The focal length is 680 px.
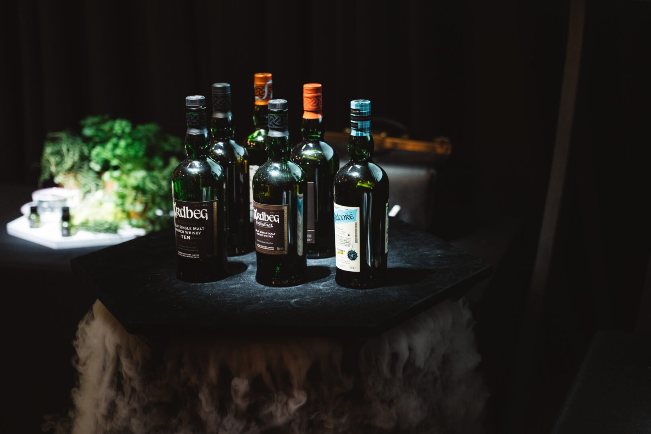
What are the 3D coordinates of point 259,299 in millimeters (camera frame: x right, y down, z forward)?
(-105, 132, 1087)

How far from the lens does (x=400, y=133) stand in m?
2.26

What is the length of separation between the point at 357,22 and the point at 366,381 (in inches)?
54.3

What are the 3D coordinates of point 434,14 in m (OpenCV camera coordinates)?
(0.33, -0.62, 2.07)

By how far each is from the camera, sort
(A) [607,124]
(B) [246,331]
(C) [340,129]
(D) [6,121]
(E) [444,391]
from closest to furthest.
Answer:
(B) [246,331] → (E) [444,391] → (A) [607,124] → (C) [340,129] → (D) [6,121]

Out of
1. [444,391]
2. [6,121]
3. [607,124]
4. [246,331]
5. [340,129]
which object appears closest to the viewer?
[246,331]

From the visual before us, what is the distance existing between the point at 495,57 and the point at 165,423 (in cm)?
152

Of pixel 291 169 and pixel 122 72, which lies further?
pixel 122 72

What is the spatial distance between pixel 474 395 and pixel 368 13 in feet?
4.26

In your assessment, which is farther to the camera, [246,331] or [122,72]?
[122,72]

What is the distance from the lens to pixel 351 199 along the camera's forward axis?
1101mm

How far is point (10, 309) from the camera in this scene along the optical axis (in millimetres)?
1877

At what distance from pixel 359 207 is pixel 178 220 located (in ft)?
0.98

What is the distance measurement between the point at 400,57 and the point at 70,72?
4.41 feet

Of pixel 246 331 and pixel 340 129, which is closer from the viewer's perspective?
pixel 246 331

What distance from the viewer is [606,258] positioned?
6.79 ft

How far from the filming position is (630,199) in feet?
6.68

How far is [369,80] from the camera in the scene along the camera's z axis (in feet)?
7.21

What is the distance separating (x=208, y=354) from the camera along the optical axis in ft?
3.46

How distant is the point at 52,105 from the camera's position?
2658 mm

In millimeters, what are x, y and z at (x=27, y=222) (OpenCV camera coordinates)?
(-911, 15, 2086)

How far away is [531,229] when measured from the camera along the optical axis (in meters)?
2.21

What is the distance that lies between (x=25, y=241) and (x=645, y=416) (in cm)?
165
